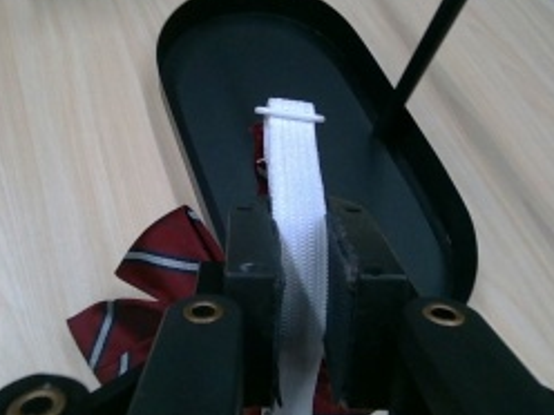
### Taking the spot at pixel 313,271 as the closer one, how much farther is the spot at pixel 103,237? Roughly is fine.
20 cm

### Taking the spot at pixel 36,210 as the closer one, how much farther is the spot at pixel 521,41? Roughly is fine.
15 cm

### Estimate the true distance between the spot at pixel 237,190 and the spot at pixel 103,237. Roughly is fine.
9 cm

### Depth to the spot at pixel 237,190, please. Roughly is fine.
32 cm

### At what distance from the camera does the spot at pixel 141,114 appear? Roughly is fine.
34 cm

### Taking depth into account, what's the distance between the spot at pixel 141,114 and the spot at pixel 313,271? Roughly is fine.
28 cm

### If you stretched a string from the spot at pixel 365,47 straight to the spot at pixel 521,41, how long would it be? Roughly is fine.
18 cm

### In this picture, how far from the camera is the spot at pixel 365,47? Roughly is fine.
36 cm

